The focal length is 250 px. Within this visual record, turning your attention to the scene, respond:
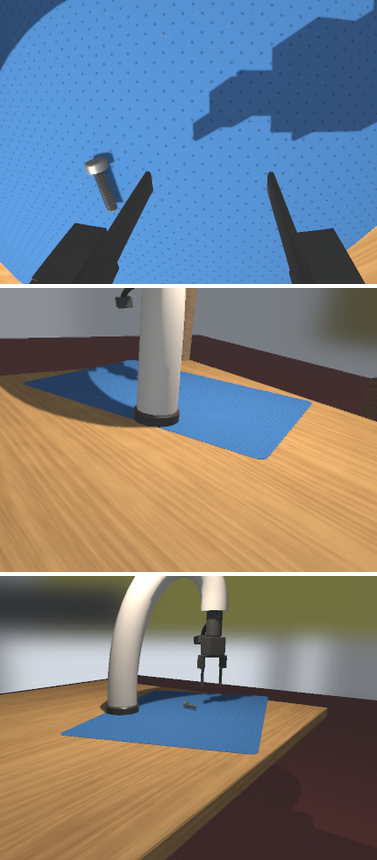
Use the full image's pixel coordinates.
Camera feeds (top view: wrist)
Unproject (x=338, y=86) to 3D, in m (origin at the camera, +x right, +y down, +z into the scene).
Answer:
(0.107, -0.038, 0.156)

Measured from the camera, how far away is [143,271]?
0.244 m

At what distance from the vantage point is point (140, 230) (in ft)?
0.736

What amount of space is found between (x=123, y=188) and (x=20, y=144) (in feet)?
0.392

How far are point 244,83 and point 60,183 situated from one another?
0.624 feet

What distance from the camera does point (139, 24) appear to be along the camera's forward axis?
0.167m

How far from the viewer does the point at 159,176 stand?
202 millimetres

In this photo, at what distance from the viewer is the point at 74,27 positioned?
176 mm

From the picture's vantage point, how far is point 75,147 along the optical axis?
20.8cm

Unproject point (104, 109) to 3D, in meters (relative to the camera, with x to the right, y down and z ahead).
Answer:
(-0.066, -0.024, 0.192)

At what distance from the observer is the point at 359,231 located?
192 millimetres

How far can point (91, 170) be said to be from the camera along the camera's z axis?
19.0 cm
